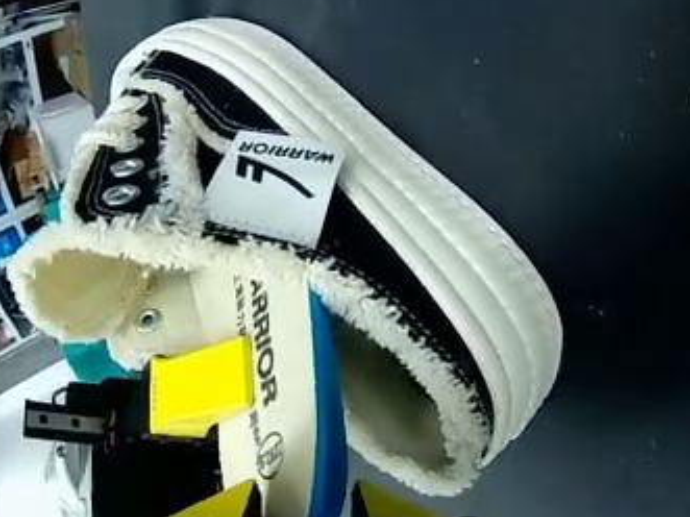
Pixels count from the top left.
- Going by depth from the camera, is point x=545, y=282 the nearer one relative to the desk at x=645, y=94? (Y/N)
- N.
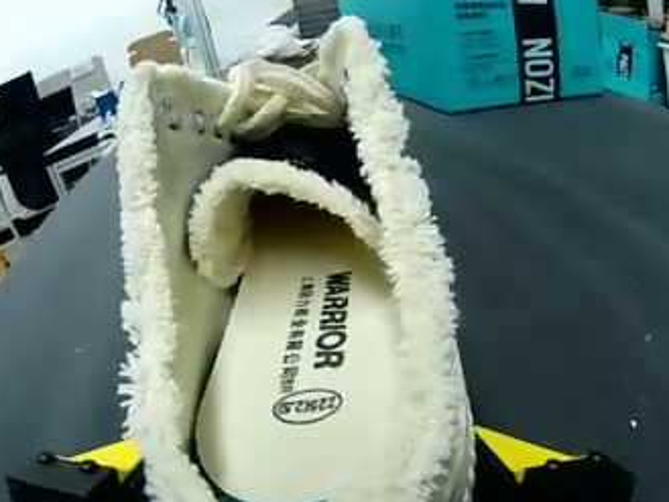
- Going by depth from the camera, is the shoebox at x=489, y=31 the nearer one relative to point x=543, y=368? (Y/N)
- N.
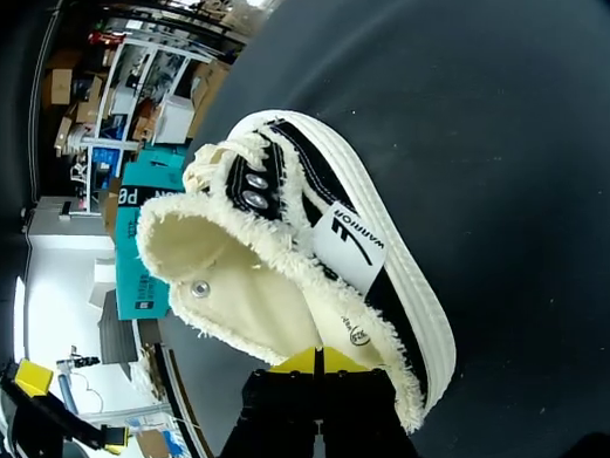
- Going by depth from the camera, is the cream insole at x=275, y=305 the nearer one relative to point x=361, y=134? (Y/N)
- Y.
